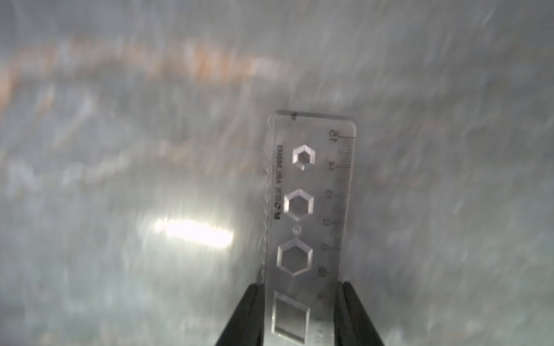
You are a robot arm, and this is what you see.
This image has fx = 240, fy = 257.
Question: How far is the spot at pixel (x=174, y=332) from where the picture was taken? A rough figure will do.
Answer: Maybe 11 centimeters.

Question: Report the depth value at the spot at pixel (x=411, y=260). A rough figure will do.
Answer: 10 centimeters or so.

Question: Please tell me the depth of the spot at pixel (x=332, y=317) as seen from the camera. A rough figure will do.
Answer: Depth: 10 centimeters.

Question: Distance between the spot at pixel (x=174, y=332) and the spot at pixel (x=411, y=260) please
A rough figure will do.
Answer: Somewhere around 10 centimeters.

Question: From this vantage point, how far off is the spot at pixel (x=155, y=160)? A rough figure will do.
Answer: 9 centimeters, roughly.

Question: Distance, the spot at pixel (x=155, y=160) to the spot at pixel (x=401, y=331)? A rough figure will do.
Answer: Somewhere around 12 centimeters.

